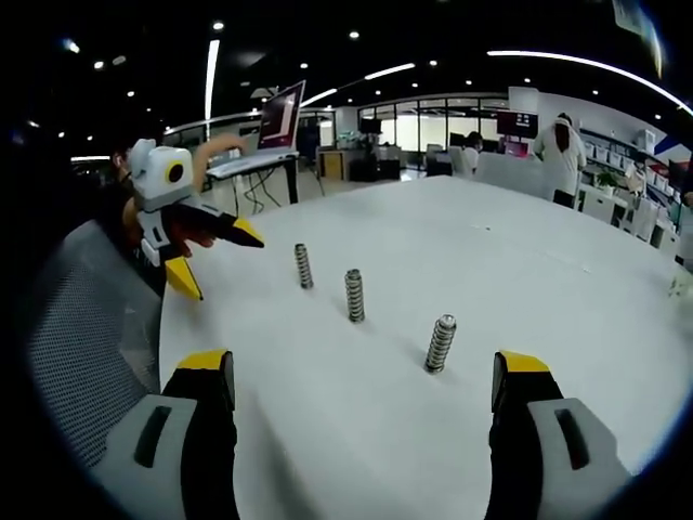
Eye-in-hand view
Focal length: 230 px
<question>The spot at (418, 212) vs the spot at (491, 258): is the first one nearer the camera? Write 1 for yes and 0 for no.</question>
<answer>0</answer>
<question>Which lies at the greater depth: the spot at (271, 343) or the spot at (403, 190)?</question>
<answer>the spot at (403, 190)</answer>
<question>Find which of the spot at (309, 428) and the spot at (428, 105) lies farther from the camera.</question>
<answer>the spot at (428, 105)</answer>
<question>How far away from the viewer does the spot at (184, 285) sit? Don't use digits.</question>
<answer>sixteen centimetres</answer>
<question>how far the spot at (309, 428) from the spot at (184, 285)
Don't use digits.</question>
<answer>sixteen centimetres</answer>
